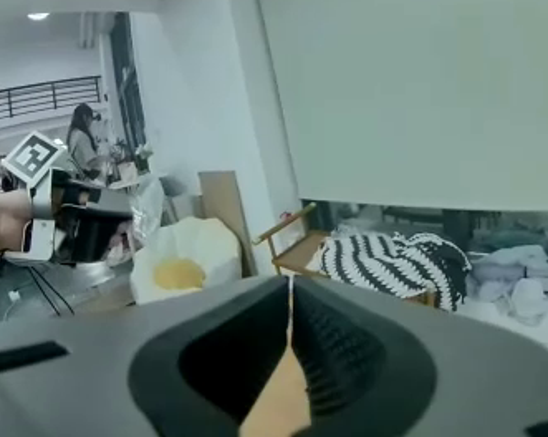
Input: Tell me the depth offset from point (388,14) to point (207,171).
[A] 0.91 metres
[B] 1.35 metres
[C] 2.00 metres
Output: [B] 1.35 metres
Input: How far is point (297,151) from where the picture was taken?
[A] 1.51 metres
[B] 1.04 metres
Output: [A] 1.51 metres
Input: Does the camera see point (335,224) from a shorter distance than point (300,134)?
[A] No
[B] Yes
Output: [A] No
Input: How far does point (138,151) lie from the point of view of this shot?
[A] 2.23 metres
[B] 1.22 metres
Output: [A] 2.23 metres
